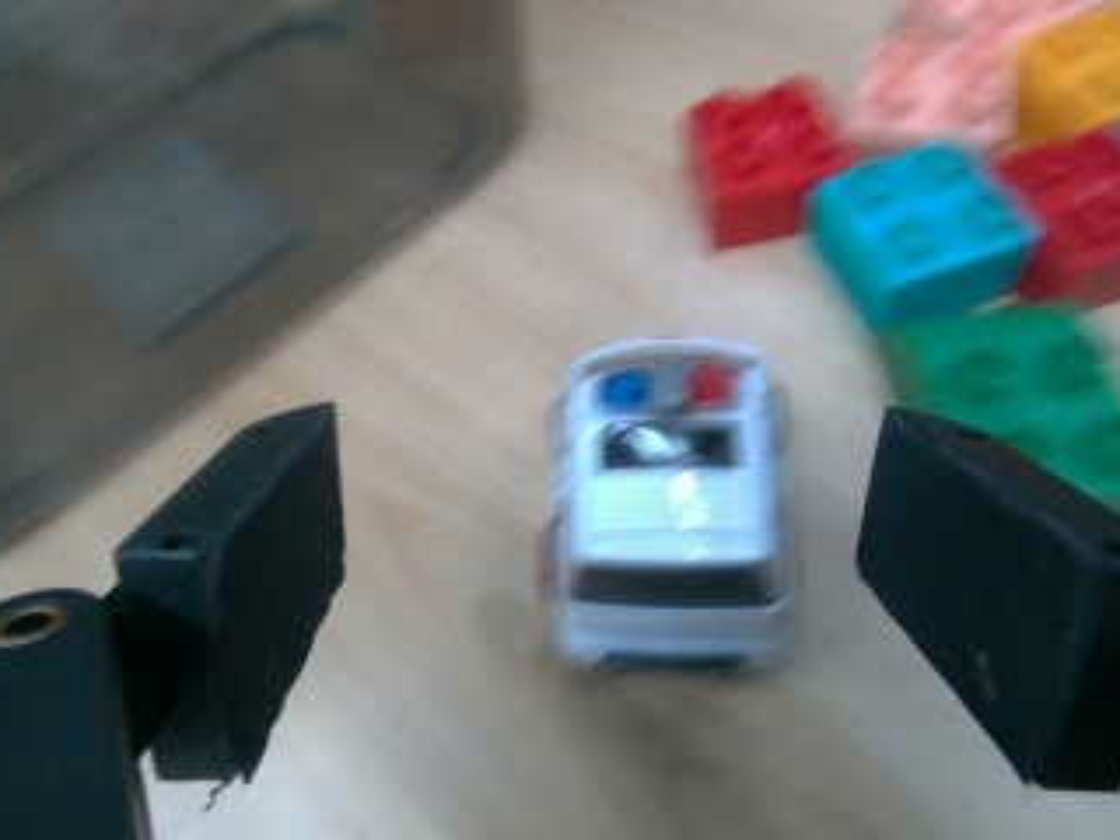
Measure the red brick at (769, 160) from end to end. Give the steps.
Actual span ≈ 3.4 cm
Edge pixels: (691, 178), (845, 143)
Span in pixels = √((845 - 691)² + (178 - 143)²) = 158 px
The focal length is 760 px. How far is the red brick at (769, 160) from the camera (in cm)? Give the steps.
Depth = focal length × actual span / span in pixels = 760 × 3.4 / 158 = 16.4 cm
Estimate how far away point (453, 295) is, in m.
0.187
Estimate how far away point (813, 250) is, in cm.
17.7
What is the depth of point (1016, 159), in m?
0.157
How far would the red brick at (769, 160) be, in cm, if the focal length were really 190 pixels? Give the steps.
Depth = focal length × actual span / span in pixels = 190 × 3.4 / 158 = 4.1 cm
